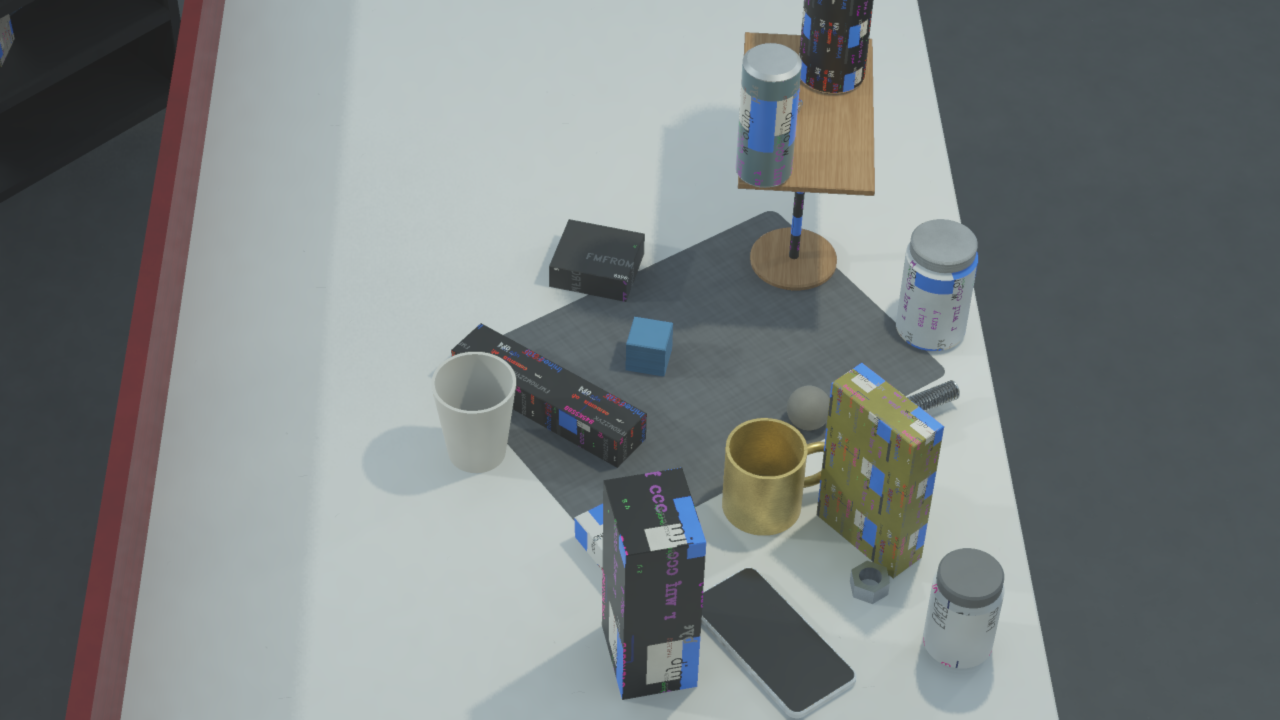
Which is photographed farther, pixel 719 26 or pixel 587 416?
pixel 719 26

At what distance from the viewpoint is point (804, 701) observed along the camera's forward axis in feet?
6.422

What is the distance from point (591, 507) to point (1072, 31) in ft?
6.358

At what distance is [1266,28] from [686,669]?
87.95 inches

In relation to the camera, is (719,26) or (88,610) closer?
(88,610)

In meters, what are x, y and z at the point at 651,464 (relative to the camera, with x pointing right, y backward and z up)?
(0.011, -2.152, -0.099)

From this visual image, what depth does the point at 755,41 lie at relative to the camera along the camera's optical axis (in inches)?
89.35

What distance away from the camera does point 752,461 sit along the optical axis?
212.5cm

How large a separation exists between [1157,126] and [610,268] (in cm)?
158.2

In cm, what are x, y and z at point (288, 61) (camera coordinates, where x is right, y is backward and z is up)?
(-39.4, -255.7, 33.5)

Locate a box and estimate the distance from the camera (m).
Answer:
(597,260), 2.299 m

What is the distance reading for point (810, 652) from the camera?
6.541 ft

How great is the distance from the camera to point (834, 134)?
217.3cm

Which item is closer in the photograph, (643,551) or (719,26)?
(643,551)

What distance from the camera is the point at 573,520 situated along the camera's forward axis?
210.3 cm

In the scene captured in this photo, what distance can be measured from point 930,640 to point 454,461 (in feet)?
1.567

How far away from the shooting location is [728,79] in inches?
100.40

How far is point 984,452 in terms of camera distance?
7.122 ft

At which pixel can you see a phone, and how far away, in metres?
(774, 643), 2.000 metres
